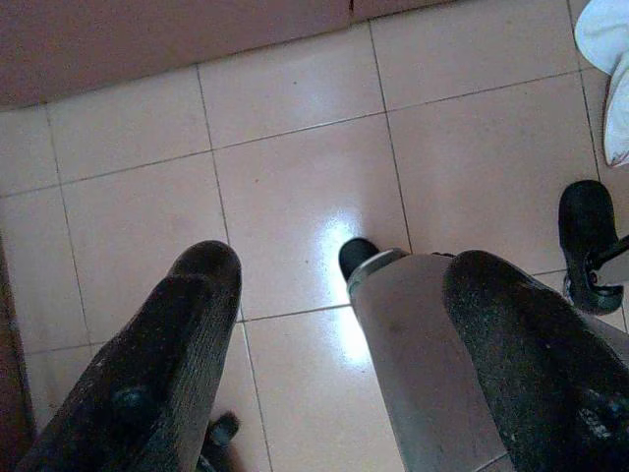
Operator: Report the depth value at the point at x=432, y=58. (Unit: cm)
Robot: 60.4 cm
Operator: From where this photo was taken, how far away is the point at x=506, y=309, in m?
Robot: 0.076 m
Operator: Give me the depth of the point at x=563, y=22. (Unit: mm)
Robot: 585 mm
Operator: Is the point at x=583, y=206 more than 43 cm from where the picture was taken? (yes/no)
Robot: Yes
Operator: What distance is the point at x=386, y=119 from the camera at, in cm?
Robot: 62.4 cm
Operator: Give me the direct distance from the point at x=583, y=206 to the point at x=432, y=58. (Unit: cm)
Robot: 31.9 cm
